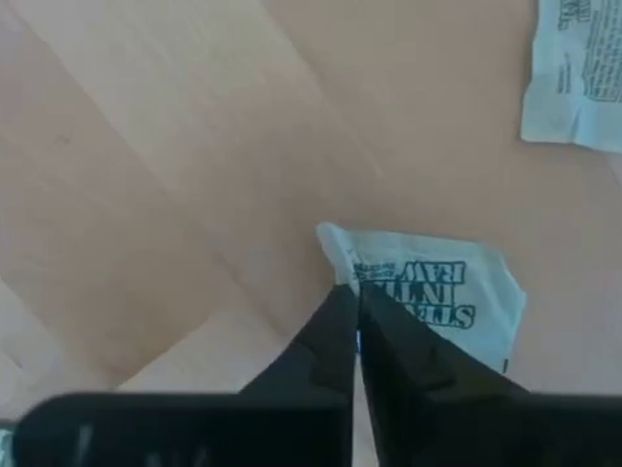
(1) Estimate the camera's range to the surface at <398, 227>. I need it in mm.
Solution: 104mm.
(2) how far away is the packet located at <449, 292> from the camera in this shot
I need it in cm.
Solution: That's 10.5cm.
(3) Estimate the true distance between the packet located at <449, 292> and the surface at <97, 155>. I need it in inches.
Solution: Somewhere around 3.6in.
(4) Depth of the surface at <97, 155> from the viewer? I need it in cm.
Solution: Looks like 9.8cm.
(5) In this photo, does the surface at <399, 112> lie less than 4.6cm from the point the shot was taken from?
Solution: No.
